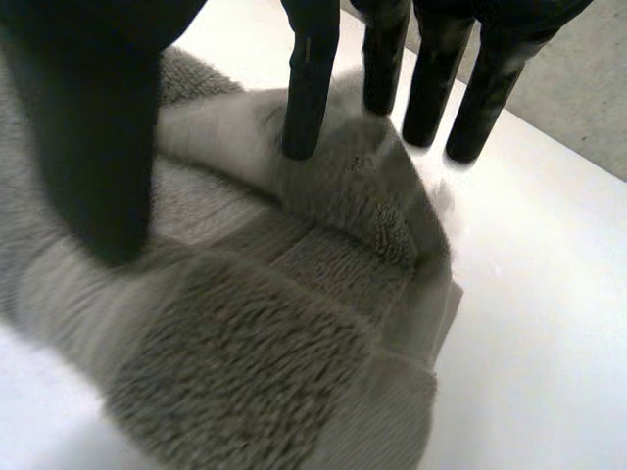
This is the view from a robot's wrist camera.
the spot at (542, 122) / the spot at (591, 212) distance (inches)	6.7
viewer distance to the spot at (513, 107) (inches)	20.4
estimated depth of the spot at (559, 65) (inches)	18.5
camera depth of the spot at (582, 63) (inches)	18.0
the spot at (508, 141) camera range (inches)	17.4
